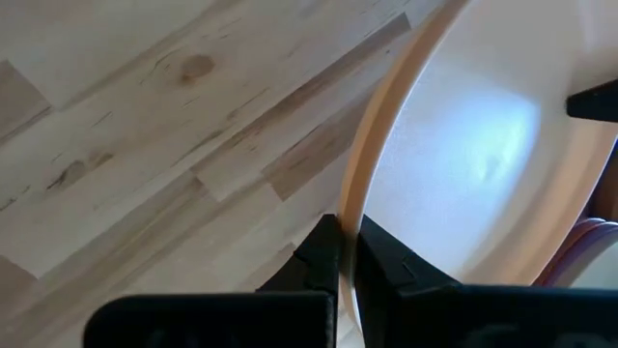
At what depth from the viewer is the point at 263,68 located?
28.8cm

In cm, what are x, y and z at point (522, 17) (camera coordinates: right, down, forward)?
(7.7, -5.8, 11.5)

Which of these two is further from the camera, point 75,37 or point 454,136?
point 75,37

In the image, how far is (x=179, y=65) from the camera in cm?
25.7

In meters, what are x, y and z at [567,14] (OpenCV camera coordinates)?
(0.103, -0.065, 0.127)

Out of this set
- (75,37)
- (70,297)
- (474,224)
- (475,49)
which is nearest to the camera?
(475,49)

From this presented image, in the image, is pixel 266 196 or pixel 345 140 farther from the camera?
pixel 345 140

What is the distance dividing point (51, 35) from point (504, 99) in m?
0.28

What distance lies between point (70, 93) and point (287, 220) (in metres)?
0.22

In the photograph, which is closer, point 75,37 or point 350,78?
point 75,37

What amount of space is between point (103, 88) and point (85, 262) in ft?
0.48

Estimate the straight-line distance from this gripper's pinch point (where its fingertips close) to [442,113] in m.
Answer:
0.06

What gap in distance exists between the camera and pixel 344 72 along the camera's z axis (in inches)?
12.88

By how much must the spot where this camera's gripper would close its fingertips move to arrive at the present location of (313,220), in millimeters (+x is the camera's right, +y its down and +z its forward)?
(-13, 34, 248)

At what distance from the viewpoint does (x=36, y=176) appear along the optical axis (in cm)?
23.2

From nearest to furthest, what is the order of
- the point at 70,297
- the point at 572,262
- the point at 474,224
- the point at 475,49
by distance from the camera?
the point at 475,49
the point at 474,224
the point at 572,262
the point at 70,297

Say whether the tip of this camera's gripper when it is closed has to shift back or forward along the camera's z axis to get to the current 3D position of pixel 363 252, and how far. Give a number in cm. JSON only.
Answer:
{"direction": "back", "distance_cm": 2.8}

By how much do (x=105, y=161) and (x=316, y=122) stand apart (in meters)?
0.19

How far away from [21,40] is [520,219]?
341 mm

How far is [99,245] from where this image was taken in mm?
264

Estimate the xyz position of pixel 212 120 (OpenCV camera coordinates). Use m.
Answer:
(-0.092, -0.049, 0.280)

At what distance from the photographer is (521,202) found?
17.7 cm

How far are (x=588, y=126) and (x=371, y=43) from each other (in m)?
0.22

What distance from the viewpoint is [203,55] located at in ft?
0.86

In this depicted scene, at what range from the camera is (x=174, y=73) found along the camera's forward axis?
257 mm

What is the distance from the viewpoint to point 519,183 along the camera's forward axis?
0.17 meters

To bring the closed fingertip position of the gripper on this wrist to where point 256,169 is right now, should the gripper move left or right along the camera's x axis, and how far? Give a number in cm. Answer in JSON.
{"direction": "left", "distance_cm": 6.9}
